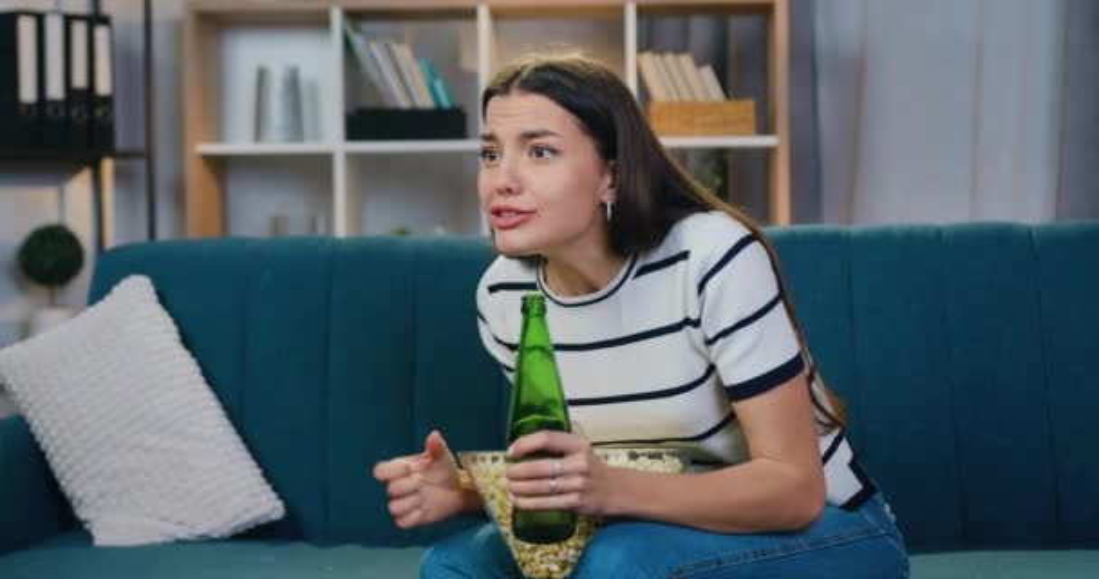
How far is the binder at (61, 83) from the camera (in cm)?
349.8
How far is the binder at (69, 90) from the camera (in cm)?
352.9
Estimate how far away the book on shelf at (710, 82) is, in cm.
352.9
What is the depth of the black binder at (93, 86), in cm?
357.0
